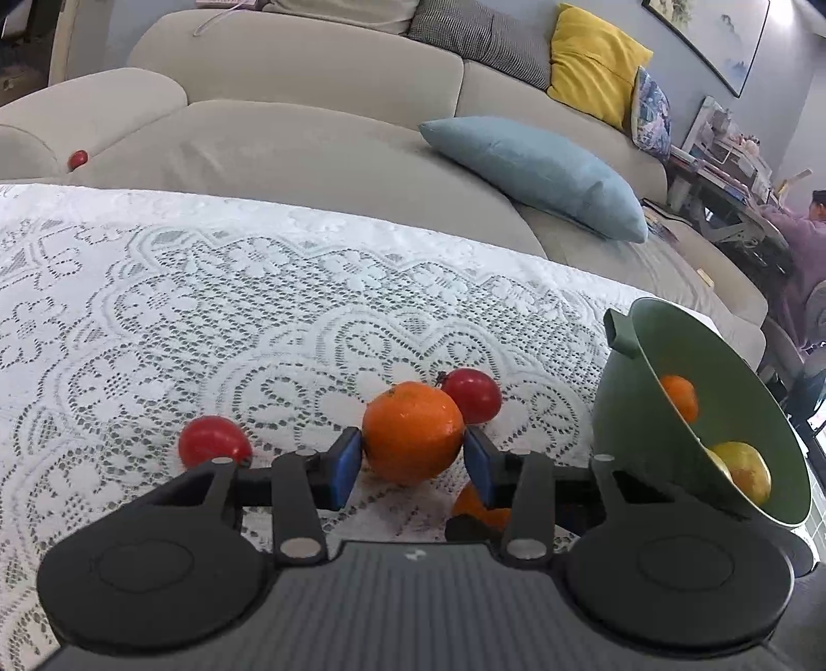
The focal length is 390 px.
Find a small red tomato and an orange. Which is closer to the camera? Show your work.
Small red tomato: pixel (471, 390), depth: about 20.3 cm
Orange: pixel (411, 427), depth: about 13.9 cm
Comparison: 13.9 < 20.3
Closer: orange
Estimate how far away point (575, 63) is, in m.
0.95
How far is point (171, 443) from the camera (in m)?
0.15
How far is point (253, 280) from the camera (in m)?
0.25
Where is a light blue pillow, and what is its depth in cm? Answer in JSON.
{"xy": [535, 166], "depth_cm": 59.1}
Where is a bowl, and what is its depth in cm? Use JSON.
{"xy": [638, 425], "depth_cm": 16.8}
